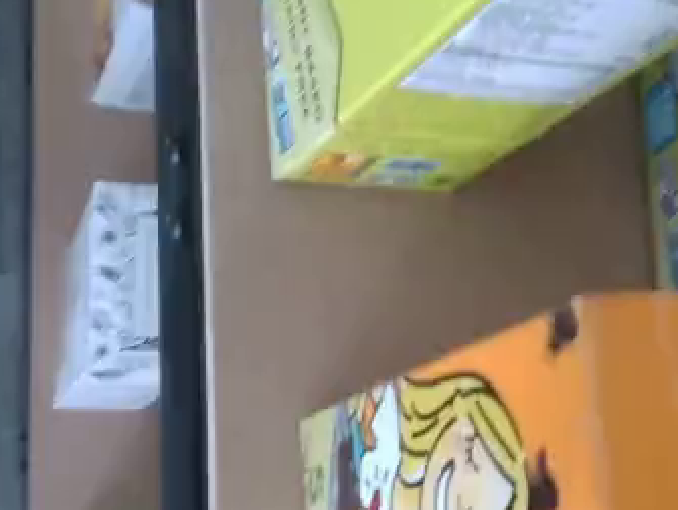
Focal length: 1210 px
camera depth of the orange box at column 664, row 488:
153 millimeters.
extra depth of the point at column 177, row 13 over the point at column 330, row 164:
48 millimeters.
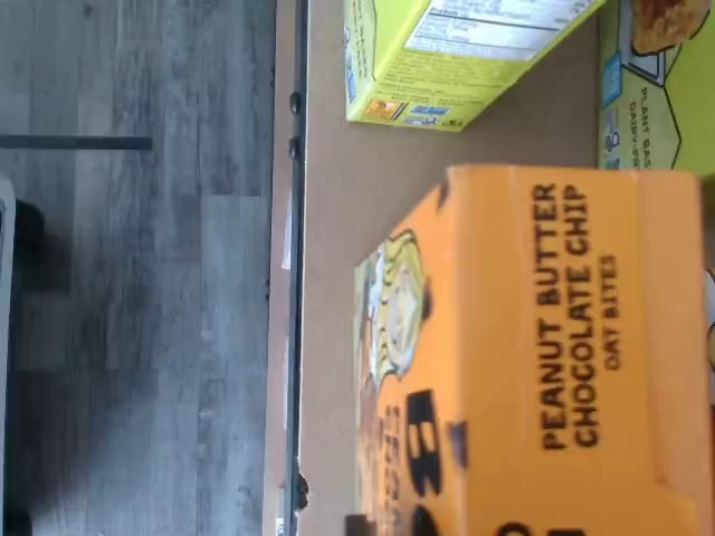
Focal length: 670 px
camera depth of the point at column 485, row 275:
117 millimeters.
